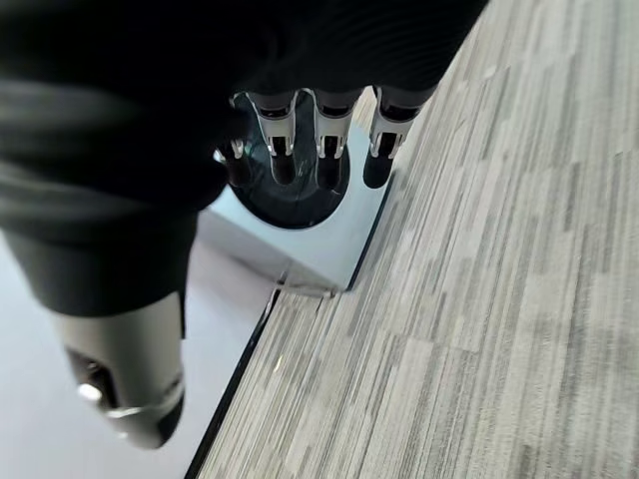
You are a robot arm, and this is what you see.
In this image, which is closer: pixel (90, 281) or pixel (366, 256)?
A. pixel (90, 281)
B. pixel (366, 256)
A
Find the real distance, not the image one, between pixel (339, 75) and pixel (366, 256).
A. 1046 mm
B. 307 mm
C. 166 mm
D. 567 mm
A
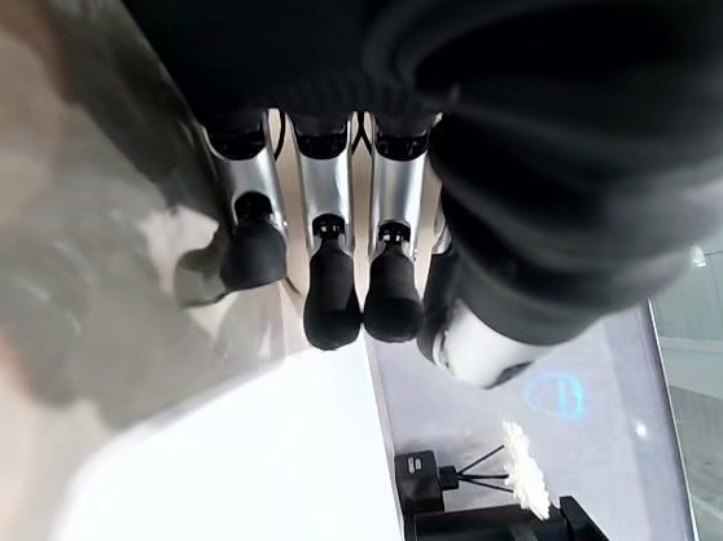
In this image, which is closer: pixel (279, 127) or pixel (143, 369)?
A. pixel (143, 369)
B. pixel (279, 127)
A
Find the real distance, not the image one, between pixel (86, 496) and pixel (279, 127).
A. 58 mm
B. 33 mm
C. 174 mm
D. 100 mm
D
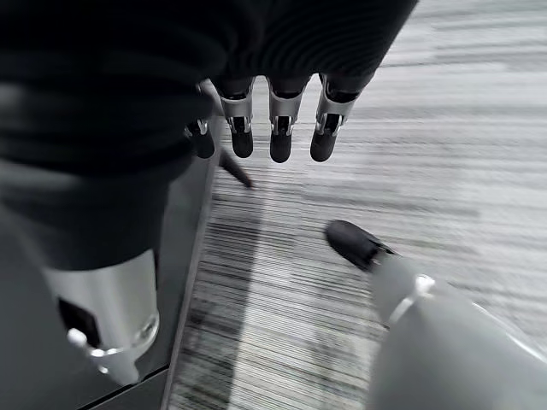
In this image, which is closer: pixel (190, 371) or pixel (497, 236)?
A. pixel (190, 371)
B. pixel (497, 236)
B
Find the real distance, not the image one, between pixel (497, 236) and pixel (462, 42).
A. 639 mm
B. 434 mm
B
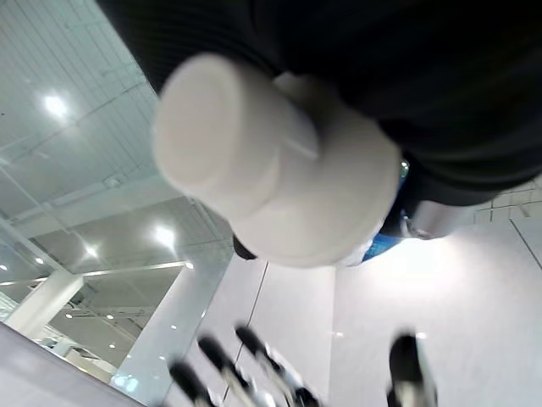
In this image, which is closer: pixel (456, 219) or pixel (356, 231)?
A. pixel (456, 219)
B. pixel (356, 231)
B
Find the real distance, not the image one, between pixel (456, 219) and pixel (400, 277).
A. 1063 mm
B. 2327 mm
A
